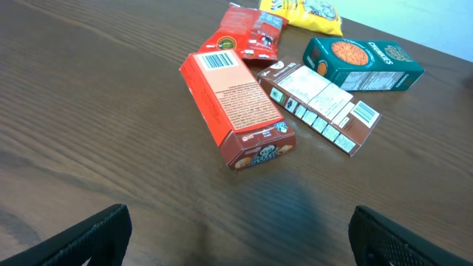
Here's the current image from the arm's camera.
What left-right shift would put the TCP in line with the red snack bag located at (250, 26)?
right by 0.7 inches
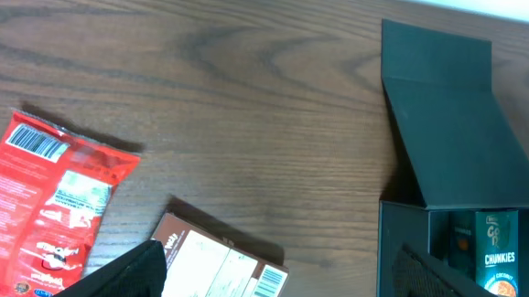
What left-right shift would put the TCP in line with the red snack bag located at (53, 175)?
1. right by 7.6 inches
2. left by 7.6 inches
2.
